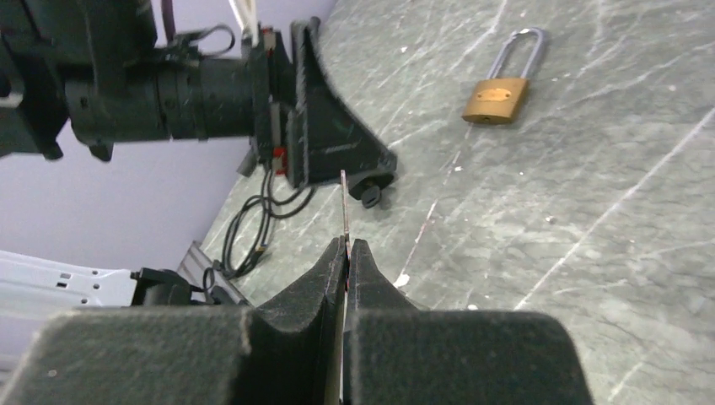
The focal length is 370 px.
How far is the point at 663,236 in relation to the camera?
23.7 cm

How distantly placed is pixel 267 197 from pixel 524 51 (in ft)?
1.419

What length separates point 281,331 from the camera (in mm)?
41

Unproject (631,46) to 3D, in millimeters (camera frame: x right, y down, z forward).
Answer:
(228, -131, 308)

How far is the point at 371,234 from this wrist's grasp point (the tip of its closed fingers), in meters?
0.272

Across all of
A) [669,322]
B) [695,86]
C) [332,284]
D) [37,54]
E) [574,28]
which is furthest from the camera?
[574,28]

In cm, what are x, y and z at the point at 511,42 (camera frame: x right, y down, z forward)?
(16.4, -17.6, 40.4)

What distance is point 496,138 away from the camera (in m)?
0.362

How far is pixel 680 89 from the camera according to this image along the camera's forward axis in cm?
26.8

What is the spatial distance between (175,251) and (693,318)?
0.778 metres

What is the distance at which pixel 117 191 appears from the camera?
65.5 centimetres

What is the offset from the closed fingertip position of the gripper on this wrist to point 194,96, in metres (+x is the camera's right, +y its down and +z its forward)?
(-0.102, -0.085, 0.081)

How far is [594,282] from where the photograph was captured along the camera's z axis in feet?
0.824

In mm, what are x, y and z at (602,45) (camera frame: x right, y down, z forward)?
(216, -141, 327)

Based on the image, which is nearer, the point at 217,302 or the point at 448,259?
the point at 448,259

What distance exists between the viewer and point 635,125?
0.279 metres

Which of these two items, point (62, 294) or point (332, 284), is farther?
point (62, 294)

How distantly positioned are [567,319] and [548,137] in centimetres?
15.7

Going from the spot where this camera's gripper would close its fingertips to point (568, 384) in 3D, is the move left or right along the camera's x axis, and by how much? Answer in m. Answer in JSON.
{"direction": "right", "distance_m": 0.022}

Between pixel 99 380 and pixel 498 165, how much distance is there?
353mm

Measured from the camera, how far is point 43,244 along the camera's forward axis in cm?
60.6

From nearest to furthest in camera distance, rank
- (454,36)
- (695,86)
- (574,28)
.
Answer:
(695,86) < (574,28) < (454,36)

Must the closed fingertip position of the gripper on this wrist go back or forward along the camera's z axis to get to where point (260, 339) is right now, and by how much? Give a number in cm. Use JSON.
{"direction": "back", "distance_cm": 11.3}

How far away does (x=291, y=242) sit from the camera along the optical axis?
1.712ft

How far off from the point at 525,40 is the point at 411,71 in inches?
6.23

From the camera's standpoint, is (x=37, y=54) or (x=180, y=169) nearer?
(x=37, y=54)

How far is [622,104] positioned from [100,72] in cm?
36.6
